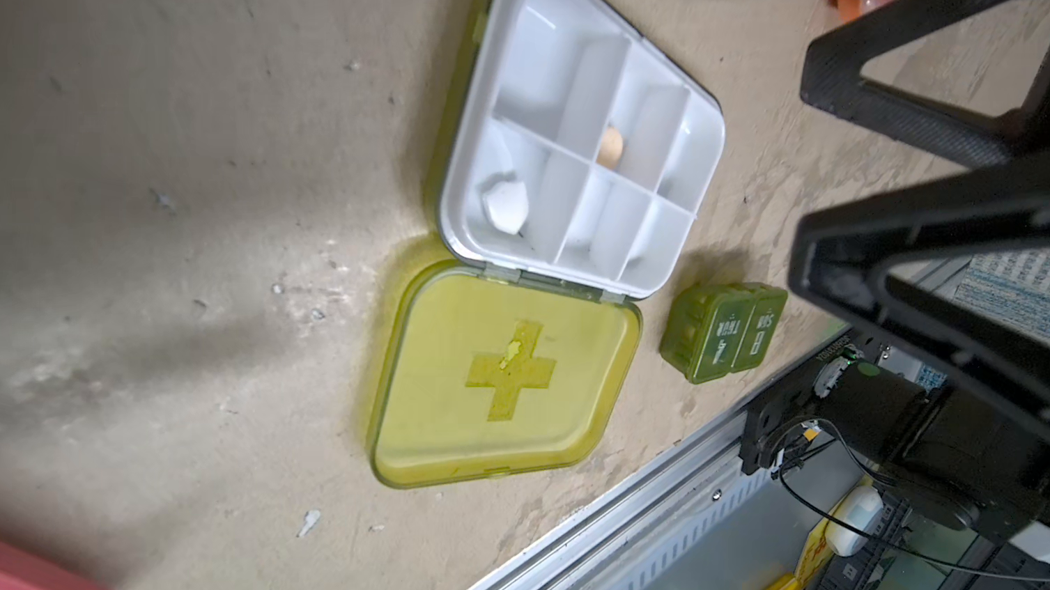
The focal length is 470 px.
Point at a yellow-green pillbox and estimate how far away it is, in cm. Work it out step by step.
Location: (567, 172)
Endpoints: (480, 477), (616, 13)
Size in pixels = √((616 − 480)² + (477 − 13)²) = 484 px
True size ≈ 14.0 cm
Depth = focal length × true size / size in pixels = 470 × 14.0 / 484 = 13.6 cm
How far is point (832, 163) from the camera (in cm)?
24.1
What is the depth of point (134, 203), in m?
0.086
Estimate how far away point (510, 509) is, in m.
0.197
